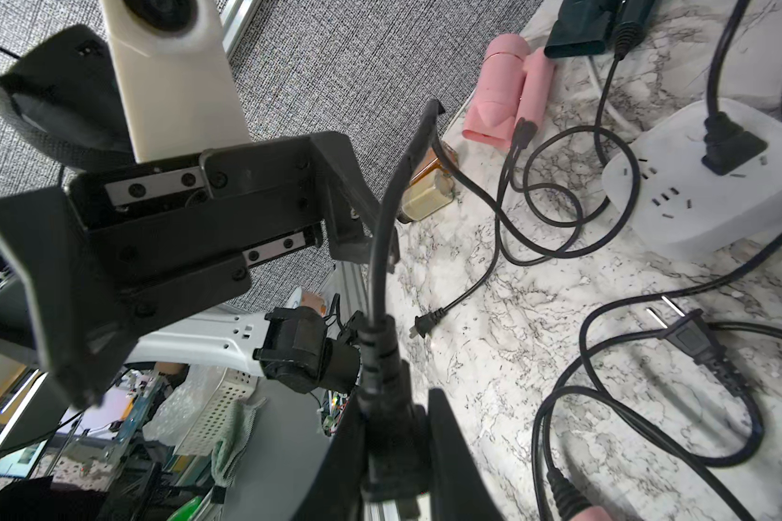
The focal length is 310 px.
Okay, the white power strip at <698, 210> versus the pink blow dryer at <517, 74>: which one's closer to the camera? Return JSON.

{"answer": "white power strip"}

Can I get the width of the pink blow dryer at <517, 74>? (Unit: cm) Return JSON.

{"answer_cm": 9.8}

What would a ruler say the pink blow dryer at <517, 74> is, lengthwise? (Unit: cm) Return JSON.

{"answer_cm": 15.3}

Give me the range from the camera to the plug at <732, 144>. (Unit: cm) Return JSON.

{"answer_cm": 20.4}

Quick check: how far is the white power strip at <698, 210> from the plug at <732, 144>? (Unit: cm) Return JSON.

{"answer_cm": 4.3}

